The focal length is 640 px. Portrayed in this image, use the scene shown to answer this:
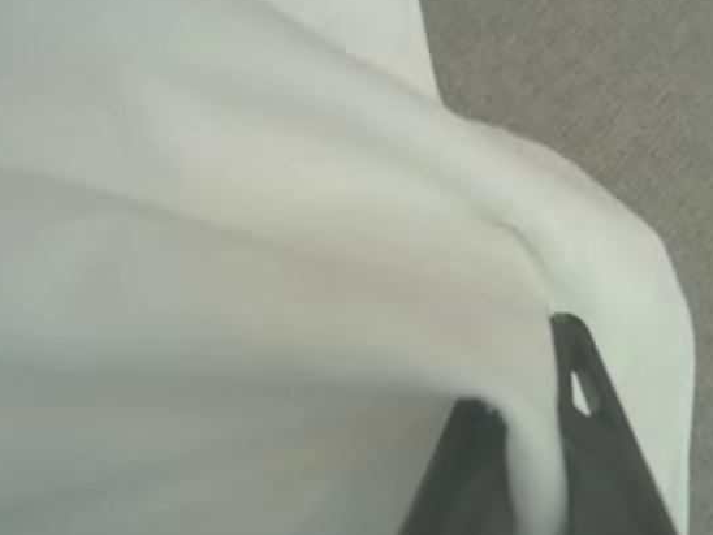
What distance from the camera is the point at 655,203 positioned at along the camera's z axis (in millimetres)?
164

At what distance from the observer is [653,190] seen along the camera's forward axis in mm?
166

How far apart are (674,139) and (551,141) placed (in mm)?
41

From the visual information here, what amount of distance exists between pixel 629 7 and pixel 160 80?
0.132 metres

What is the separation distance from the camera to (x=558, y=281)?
12.4 cm

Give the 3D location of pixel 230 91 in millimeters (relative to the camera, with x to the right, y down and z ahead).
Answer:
(-22, -33, 128)

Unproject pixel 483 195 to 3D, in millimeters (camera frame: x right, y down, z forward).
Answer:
(25, -14, 127)

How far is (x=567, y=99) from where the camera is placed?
16.6 centimetres

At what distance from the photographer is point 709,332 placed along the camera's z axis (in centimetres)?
15.9

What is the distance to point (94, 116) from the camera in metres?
0.126

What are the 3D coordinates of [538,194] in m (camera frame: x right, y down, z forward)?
(0.037, -0.015, 0.127)

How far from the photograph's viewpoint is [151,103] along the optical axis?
127 millimetres

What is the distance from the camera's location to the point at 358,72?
0.133 meters

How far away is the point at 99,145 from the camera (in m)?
0.126
